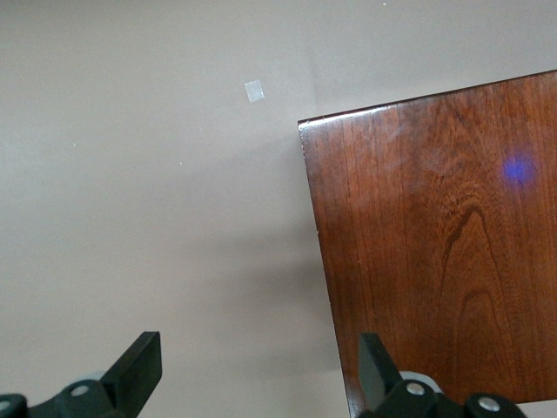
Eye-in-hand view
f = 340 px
Operator: Which is the far one, the spot at (511,352) or the spot at (284,57)?
Robot: spot at (284,57)
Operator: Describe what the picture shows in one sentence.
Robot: A glossy reddish-brown wooden panel with a blue spot of light on it is seen against a plain pale surface, with parts of a black gripper along the bottom edge.
Operator: how far away is the spot @ (434,253) from the camera in this shot
(Unit: mm) Digits only.
Robot: 342
Operator: What's the z-distance of the spot at (379,267) from the camera (mm)? Digits only.
Robot: 348
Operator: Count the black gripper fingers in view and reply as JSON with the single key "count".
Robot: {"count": 2}
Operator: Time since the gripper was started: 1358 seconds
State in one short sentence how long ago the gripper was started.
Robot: The gripper was started 1358 seconds ago.
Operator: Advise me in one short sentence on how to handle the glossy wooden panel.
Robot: Hold it firmly by its edges and avoid scraping its polished surface.
